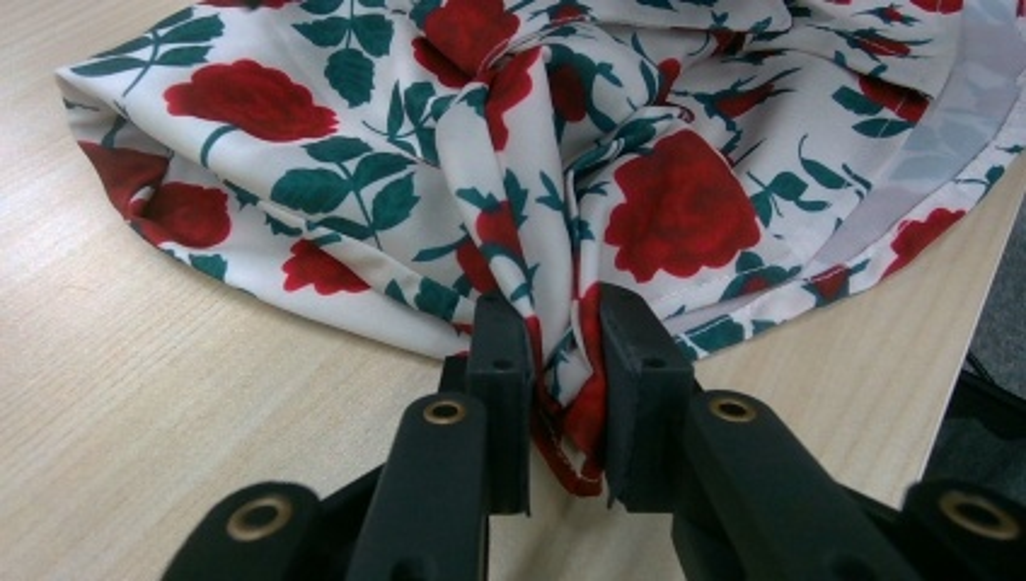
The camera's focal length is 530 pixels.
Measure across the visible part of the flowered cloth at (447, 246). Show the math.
Physical size: about 18.0 cm
Endpoints: (156, 246), (925, 246)
Size in the image = 925 - 156 = 769 px
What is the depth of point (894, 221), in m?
0.13
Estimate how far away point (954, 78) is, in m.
0.17
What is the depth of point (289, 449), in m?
0.11
